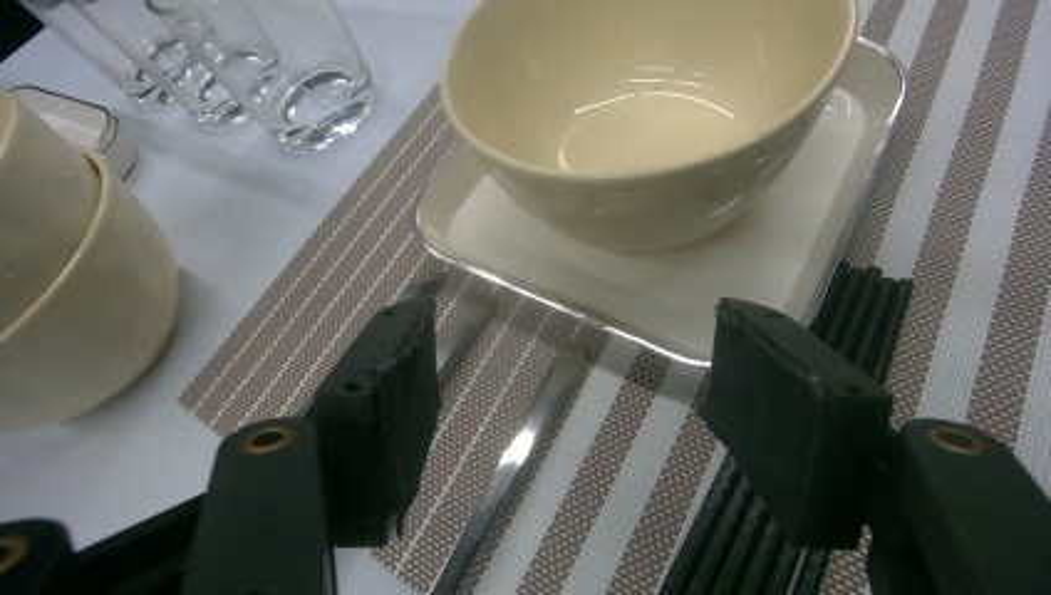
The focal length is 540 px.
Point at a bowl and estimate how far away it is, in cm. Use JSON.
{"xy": [90, 335], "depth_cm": 19.3}
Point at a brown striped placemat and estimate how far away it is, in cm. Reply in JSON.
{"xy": [953, 224], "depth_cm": 17.8}
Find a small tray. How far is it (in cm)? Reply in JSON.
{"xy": [648, 293], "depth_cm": 19.1}
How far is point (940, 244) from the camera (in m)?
0.176
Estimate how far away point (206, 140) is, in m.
0.316
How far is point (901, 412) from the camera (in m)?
0.155
